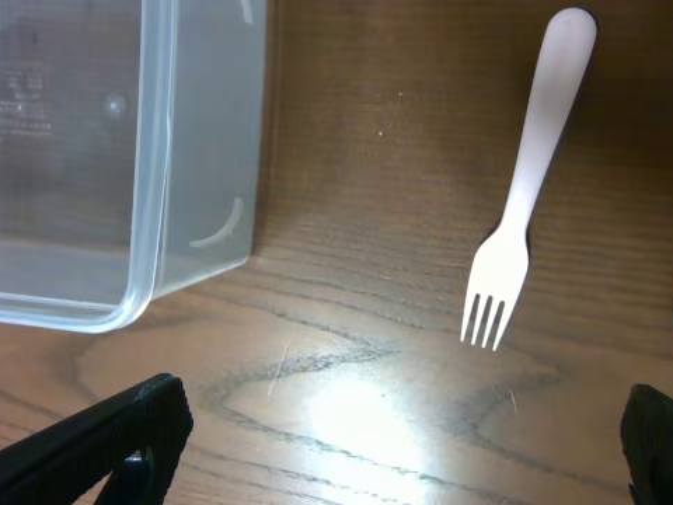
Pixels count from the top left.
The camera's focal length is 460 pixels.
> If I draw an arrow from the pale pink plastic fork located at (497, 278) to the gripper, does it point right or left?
left
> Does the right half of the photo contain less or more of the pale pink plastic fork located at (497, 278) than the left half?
more
